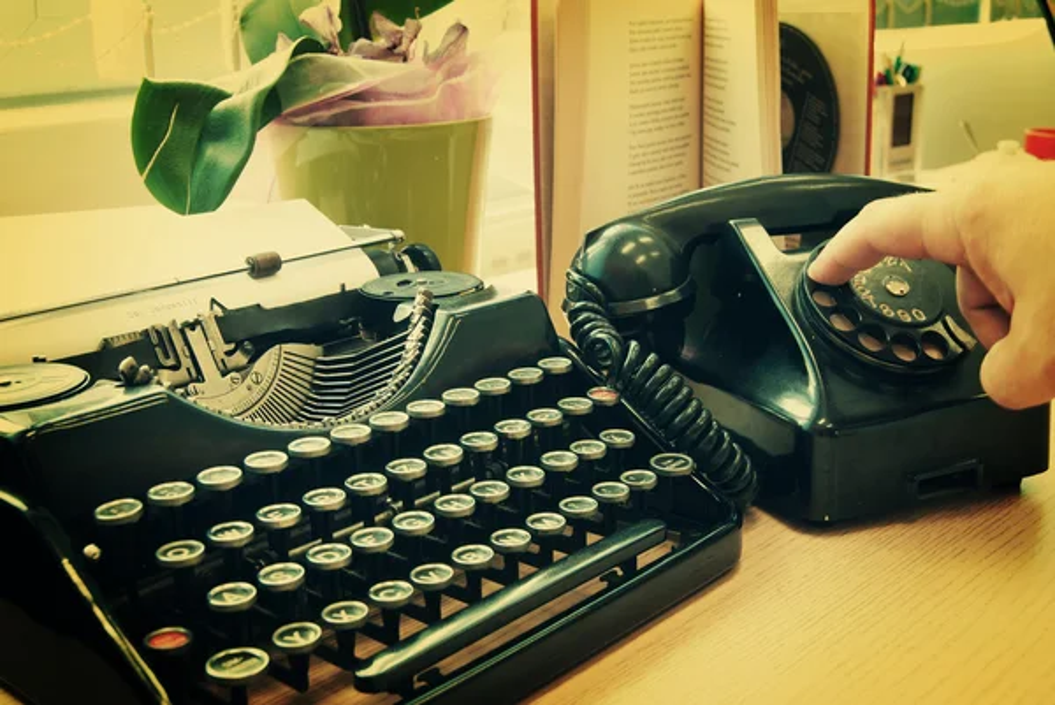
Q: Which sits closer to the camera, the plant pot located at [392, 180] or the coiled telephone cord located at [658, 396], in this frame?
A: The coiled telephone cord.
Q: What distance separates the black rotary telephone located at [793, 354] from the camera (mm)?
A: Roughly 914 mm.
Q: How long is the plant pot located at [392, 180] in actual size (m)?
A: Roughly 0.129 m.
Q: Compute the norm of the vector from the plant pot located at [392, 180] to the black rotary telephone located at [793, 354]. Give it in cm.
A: Roughly 27.3 cm.
